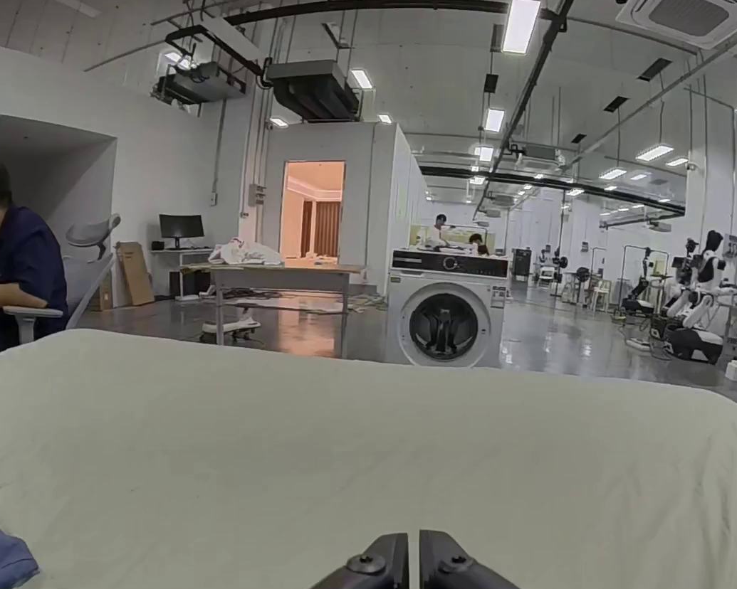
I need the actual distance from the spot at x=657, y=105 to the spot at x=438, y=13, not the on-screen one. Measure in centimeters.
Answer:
457.6
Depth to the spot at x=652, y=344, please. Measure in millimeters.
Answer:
4377
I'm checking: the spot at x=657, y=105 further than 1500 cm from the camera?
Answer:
nope
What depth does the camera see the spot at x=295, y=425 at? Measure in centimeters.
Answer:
59.7
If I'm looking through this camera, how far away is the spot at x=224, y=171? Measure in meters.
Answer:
6.595
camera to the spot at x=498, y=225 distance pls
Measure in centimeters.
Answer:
777.9
